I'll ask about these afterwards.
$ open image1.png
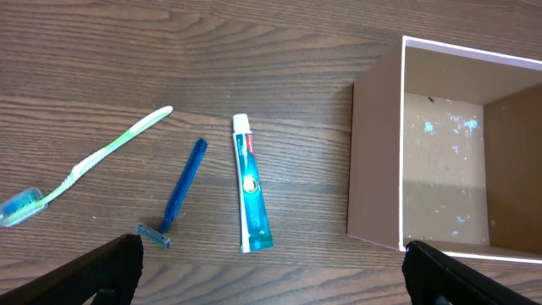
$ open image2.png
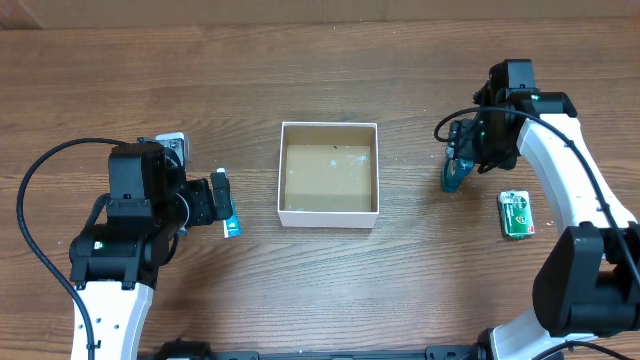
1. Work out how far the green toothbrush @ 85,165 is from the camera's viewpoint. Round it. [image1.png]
28 centimetres
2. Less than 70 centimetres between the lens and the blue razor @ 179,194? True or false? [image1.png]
True
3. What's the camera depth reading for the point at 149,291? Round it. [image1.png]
27 centimetres
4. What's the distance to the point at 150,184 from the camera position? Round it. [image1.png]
29 centimetres
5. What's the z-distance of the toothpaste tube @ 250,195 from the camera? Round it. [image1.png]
28 centimetres
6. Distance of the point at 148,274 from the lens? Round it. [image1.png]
27 centimetres
